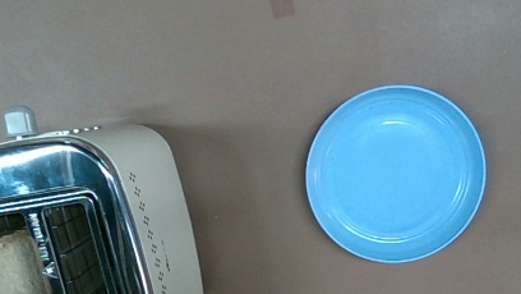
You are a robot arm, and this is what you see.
To slide the toaster toward the centre of the photo, which side of it should I push, left or right? -> Left.
To slide the toaster to the nearest side edge of the photo, which way should it move, left or right? -> Left.
Where should a robot be, left or right of the blue plate at 395,164, to push it away from the side edge of the picture it's nearest? -> Right.
